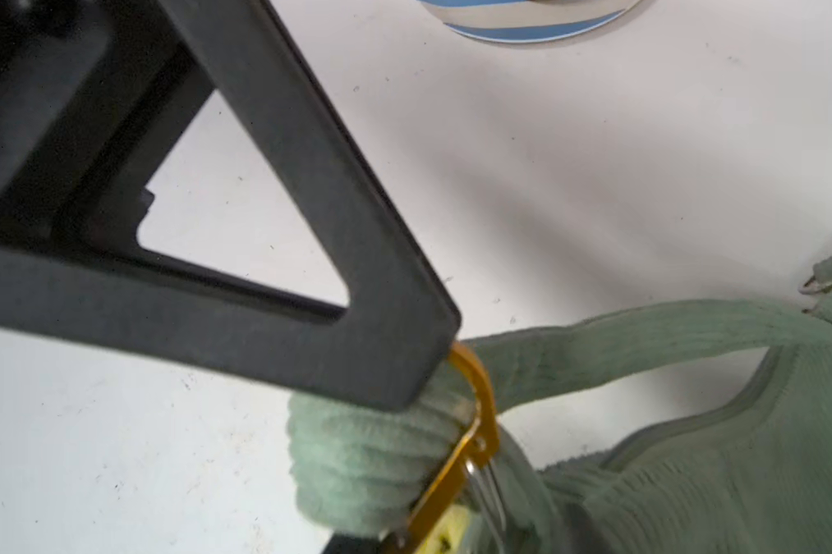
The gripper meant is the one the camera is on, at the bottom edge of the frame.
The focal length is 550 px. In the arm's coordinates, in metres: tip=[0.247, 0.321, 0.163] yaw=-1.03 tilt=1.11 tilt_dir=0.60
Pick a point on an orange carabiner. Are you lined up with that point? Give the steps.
Orange carabiner: pixel (440, 549)
Going straight down, the gripper lands at: (465, 531)
Offset right in the picture ≈ -0.003 m
Offset up in the picture ≈ -0.003 m
Picture right, in the arm's axes = (cos(yaw), sin(yaw)) = (cos(-1.03), sin(-1.03)) = (0.515, -0.857)
Picture up, in the arm's axes = (-sin(yaw), cos(yaw)) = (0.857, 0.515)
Move = offset right · picture right + offset up · picture up = -0.003 · (0.515, -0.857) + (-0.003) · (0.857, 0.515) = (-0.004, 0.001) m
Target = tip + move = (0.247, 0.321) + (-0.004, 0.001) = (0.243, 0.322) m
Length of the move = √((-0.004)² + 0.001²) = 0.004 m
Lined up (within 0.02 m)? 0.004 < 0.02, so yes
